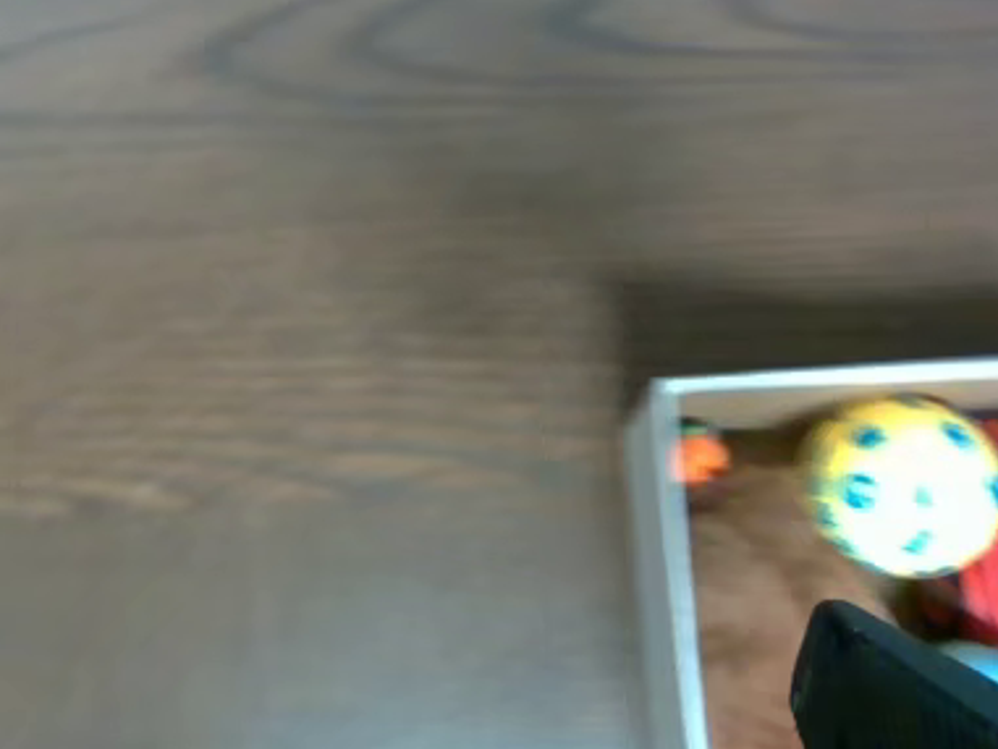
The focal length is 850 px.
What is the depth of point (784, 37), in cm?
43.8
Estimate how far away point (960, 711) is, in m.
0.071
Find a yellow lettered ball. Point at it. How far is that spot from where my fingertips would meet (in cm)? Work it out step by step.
Where the fingertips would meet: at (369, 648), depth ≈ 9.5 cm
Yellow lettered ball: at (910, 491), depth ≈ 28.7 cm
Forward = object depth − fingertip depth = 28.7 − 9.5 = 19.2 cm
Right of the fingertips ≈ 18.2 cm
Down from the fingertips ≈ 1.5 cm
Total distance = √(forward² + right² + down²) = √(19.2² + 18.2² + 1.5²) = 26.5 cm
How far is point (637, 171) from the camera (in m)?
0.429
